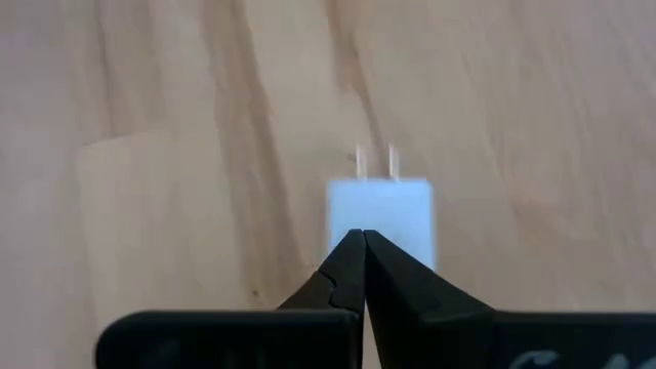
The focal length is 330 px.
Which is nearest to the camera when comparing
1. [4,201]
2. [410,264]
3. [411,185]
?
[410,264]

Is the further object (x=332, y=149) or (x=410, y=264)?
(x=332, y=149)

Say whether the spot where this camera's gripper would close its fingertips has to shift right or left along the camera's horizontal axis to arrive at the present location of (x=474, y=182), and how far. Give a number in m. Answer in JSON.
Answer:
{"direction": "right", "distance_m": 0.051}

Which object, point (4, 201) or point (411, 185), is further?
point (4, 201)

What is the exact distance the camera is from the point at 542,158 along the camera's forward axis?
13.9cm

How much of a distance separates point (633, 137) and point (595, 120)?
17mm

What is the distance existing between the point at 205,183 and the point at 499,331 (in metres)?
0.134

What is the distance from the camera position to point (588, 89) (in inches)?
5.60

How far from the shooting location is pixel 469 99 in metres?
0.145

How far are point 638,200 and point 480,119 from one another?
0.233 feet

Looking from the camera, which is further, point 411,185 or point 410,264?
point 411,185

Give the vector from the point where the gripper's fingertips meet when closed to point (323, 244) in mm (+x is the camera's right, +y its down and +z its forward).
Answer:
(-13, 6, 30)

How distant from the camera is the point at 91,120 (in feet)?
0.503

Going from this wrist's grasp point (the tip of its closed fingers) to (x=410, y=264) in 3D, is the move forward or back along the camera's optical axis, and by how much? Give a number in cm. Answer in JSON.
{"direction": "back", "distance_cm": 3.1}

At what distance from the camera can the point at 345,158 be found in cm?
14.4

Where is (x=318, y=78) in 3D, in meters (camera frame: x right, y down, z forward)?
(-0.005, -0.049, 0.150)

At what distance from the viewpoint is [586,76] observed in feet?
0.469

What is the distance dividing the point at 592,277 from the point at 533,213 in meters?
0.033

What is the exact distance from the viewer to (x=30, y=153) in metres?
0.153

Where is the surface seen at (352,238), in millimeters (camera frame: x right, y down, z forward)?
(7, 16, 97)

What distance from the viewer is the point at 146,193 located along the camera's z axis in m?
0.147

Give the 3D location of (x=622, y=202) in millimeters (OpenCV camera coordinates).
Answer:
(121, 7, 135)

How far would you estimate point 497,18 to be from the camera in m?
0.149

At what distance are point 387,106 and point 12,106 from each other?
17.8 cm

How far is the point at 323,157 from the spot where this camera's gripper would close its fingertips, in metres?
0.049

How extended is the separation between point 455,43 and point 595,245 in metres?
0.103

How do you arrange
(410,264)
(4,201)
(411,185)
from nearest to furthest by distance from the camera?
1. (410,264)
2. (411,185)
3. (4,201)
